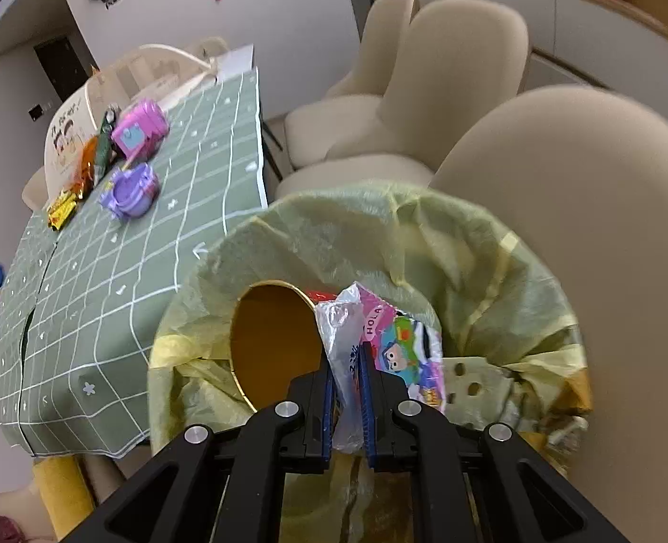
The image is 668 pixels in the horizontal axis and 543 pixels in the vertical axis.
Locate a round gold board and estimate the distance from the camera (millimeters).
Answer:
[275, 344], 140 millimeters

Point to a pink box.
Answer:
[139,128]

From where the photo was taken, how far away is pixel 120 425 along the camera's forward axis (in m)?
0.205

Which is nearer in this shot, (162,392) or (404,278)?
(162,392)

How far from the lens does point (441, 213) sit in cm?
16.8

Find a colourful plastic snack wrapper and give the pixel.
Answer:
(391,339)

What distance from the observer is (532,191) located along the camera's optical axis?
0.440 feet

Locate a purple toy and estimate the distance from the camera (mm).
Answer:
(129,192), 273 mm

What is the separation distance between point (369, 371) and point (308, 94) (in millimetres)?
2287

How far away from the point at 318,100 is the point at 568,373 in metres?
2.317

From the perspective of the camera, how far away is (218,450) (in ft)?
0.210

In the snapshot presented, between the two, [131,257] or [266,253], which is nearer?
[266,253]

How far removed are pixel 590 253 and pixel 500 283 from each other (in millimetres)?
59

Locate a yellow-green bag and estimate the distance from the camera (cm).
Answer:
(438, 254), 18.4 cm

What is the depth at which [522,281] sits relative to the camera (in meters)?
0.134

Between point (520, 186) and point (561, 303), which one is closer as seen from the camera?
point (561, 303)

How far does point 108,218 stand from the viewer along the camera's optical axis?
12.51 inches

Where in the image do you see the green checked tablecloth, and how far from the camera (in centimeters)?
(107, 292), 22.9 centimeters

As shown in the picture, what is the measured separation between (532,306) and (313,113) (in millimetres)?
1115

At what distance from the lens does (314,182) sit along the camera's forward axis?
0.774 metres

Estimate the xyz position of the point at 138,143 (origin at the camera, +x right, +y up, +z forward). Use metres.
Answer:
(-0.351, 0.230, 0.402)

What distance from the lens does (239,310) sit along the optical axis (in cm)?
13.5

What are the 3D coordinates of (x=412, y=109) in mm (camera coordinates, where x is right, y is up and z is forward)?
(187, 398, 619)
